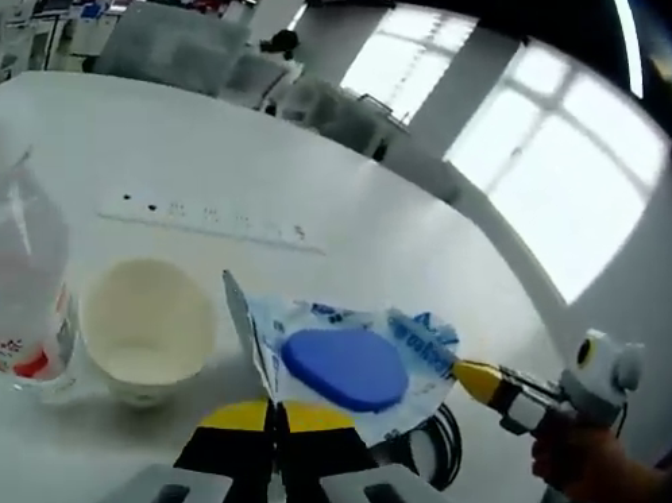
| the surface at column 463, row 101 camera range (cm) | 250.0 |
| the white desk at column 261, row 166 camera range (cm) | 49.0 |
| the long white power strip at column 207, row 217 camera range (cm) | 31.3 |
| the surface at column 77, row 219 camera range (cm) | 19.9 |
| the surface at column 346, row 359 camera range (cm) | 17.1 |
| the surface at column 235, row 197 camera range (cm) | 37.4 |
